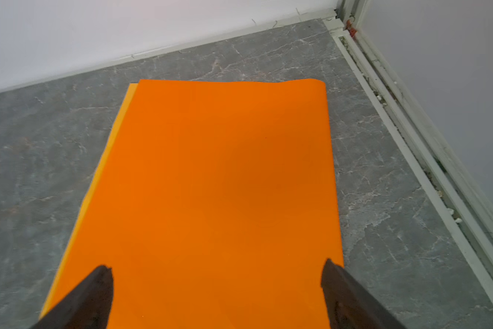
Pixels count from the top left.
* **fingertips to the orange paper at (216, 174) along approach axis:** 0.172m.
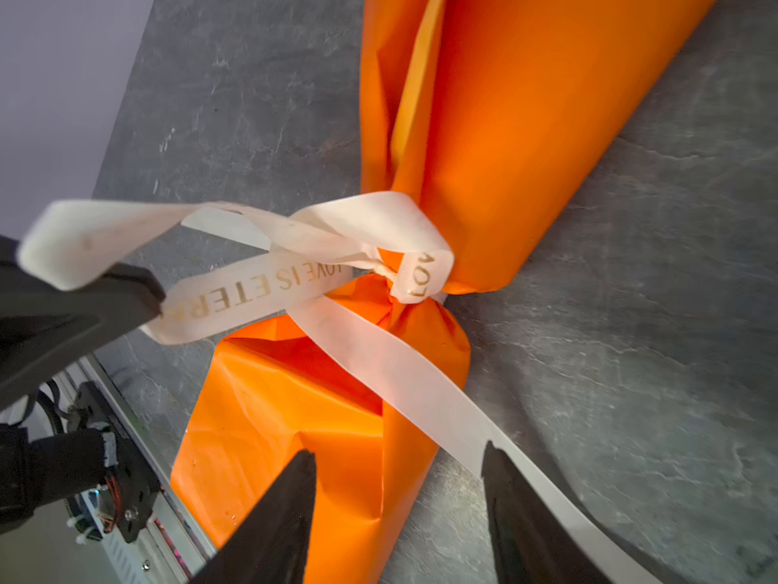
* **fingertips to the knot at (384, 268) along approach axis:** 0.101m.
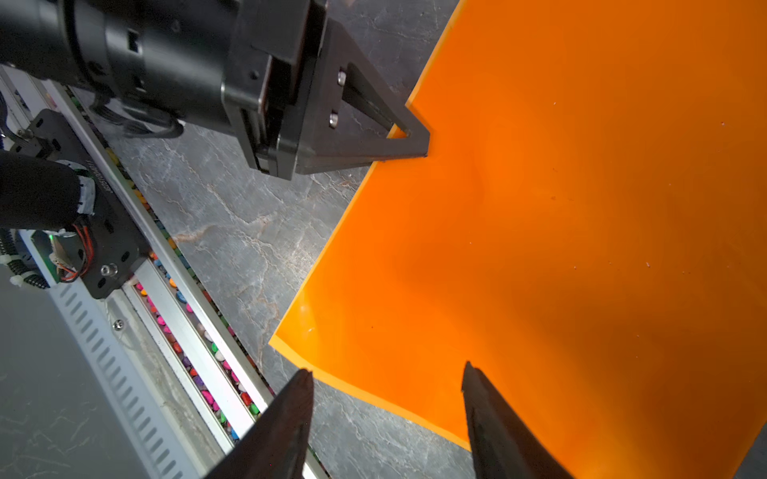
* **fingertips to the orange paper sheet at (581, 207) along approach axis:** 0.116m.
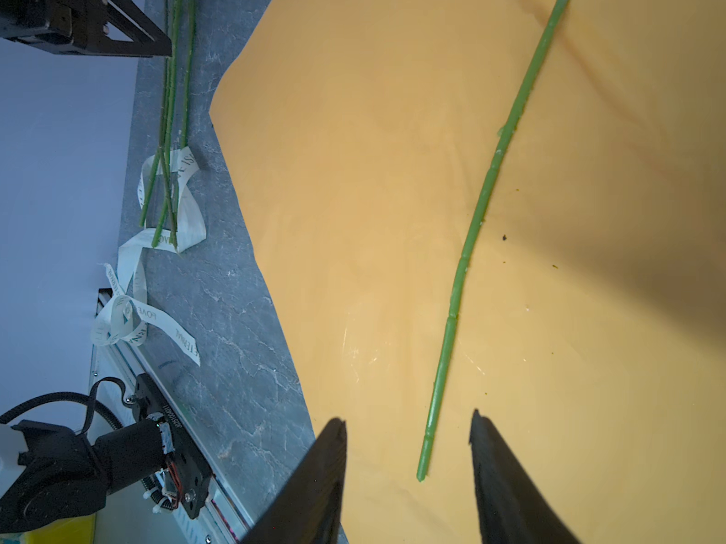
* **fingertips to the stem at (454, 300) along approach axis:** 0.094m.
